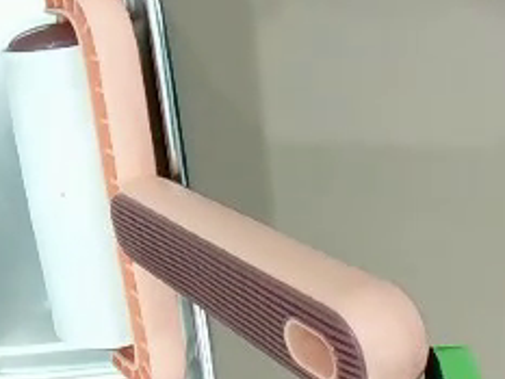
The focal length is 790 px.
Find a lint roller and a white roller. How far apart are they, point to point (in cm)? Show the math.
Lint roller: at (341, 325), depth ≈ 14.2 cm
White roller: at (46, 81), depth ≈ 22.4 cm
Offset in the image plane ≈ 9.0 cm
Depth offset = 22.4 − 14.2 = 8.2 cm
Total distance = √(offset in the image plane² + depth offset²) = √(9.0² + 8.2²) = 12.2 cm
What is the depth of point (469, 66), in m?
0.272
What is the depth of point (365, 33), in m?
0.269
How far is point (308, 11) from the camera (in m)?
0.267
